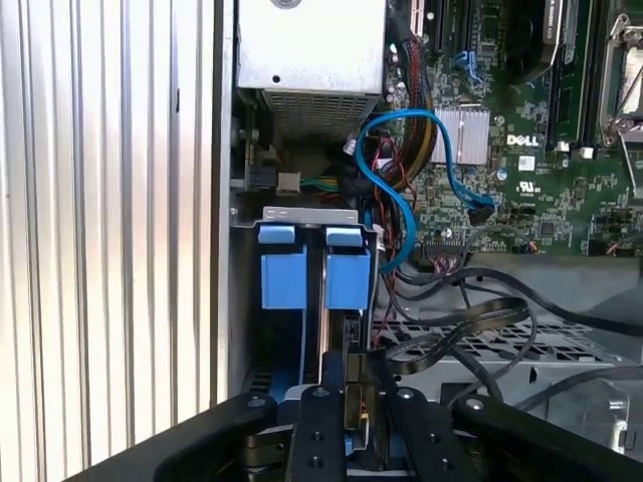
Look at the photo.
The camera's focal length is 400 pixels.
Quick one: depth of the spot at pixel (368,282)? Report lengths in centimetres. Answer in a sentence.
The range from the camera to the spot at pixel (368,282) is 19.0 centimetres.
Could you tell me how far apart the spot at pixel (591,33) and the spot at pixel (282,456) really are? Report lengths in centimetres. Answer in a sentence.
The Euclidean distance from the spot at pixel (591,33) to the spot at pixel (282,456) measures 37.1 centimetres.
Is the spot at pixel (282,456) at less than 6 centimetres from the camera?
no
